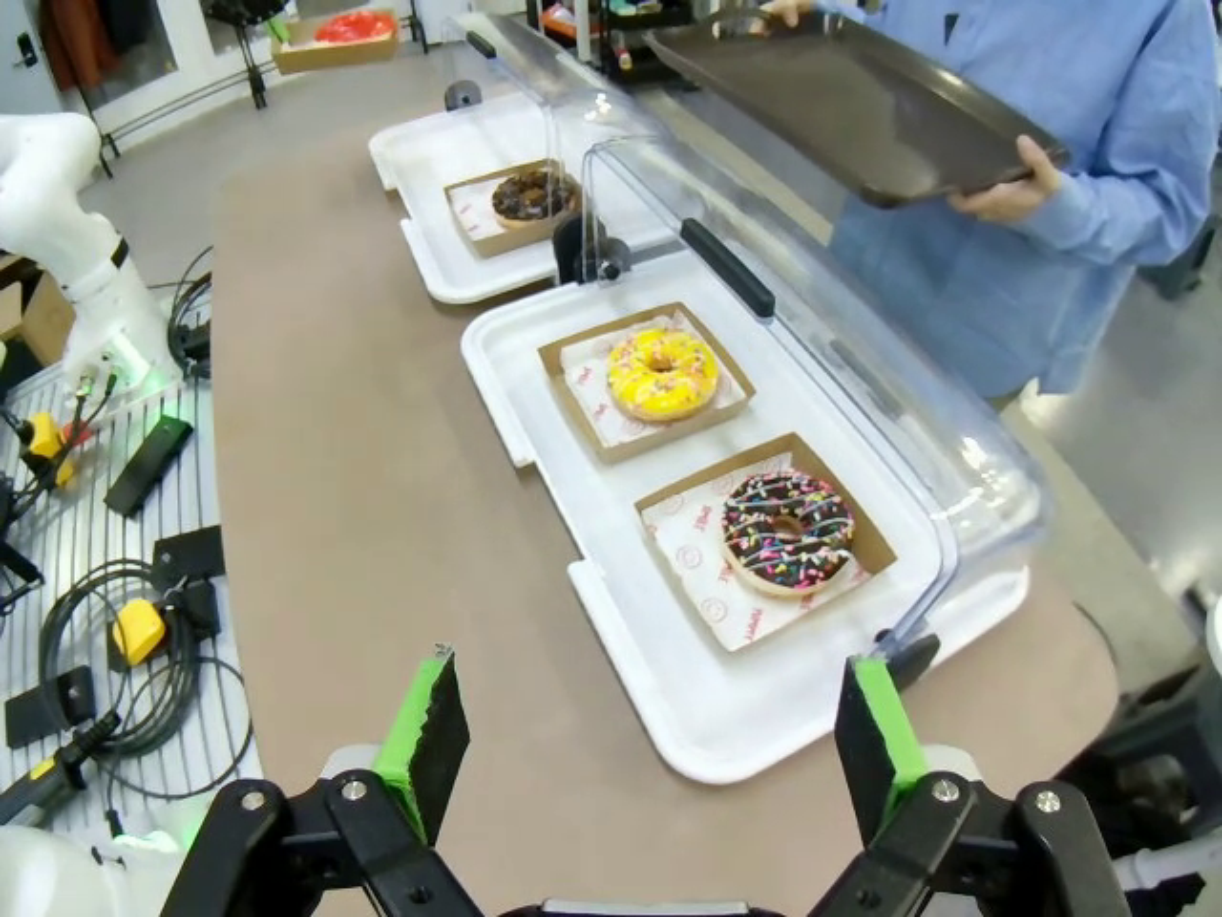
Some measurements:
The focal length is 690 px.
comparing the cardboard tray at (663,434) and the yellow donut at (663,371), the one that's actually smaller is the yellow donut.
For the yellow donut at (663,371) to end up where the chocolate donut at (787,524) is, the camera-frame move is 7.7 cm to the right, 11.9 cm down and 10.3 cm back.
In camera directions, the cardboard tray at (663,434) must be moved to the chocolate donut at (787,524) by 8.0 cm to the right, 6.5 cm down and 7.6 cm back.
